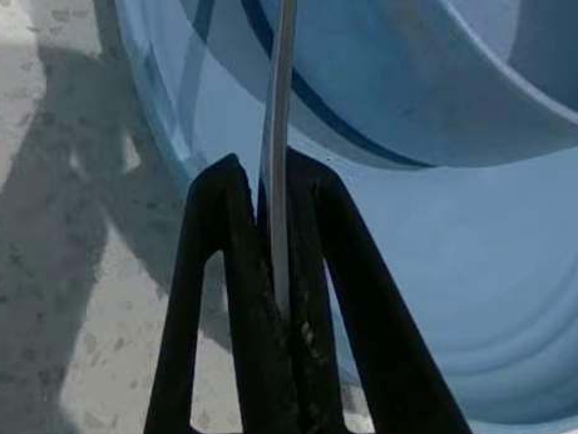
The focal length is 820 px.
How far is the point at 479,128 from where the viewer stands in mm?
174

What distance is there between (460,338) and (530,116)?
0.064 metres

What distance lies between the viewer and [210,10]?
0.183 metres

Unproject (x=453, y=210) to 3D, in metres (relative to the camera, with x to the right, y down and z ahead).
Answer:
(0.041, -0.002, 0.215)

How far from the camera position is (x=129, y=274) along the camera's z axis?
16.5cm

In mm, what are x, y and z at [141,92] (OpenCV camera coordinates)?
(-28, -24, 152)

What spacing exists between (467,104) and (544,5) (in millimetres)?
84

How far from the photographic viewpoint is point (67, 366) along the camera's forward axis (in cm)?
15.3

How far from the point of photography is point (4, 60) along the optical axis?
0.156 m

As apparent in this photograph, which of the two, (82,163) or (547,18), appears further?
(547,18)

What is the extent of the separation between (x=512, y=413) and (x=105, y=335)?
0.307 ft

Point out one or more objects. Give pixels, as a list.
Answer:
- thin silver metal spoon (286,11)

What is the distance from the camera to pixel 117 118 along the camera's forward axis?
0.557ft

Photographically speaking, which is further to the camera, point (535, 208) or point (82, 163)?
point (535, 208)

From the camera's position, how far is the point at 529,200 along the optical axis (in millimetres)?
230

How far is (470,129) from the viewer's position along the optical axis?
0.175m

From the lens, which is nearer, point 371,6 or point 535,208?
point 371,6

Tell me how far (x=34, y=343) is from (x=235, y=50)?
80 mm
